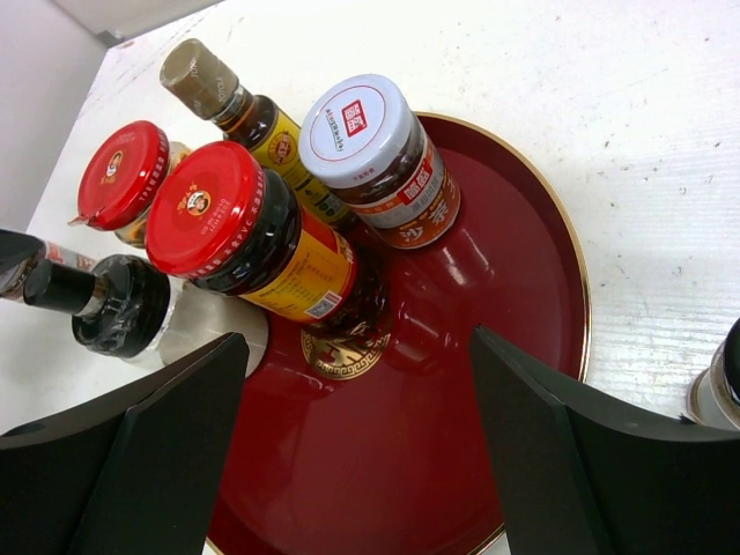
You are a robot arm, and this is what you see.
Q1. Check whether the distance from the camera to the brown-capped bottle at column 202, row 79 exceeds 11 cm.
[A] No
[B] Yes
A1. B

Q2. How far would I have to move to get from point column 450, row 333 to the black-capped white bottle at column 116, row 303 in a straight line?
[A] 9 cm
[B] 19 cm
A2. B

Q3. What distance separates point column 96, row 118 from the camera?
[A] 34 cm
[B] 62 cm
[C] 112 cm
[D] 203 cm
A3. B

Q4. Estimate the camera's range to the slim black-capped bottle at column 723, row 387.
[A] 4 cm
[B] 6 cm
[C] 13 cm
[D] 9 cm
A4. C

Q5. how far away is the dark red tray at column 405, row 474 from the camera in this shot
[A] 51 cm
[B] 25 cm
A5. B

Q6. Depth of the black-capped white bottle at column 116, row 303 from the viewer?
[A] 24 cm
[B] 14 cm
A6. A

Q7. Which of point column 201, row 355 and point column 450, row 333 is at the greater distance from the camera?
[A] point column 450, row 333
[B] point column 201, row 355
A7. A

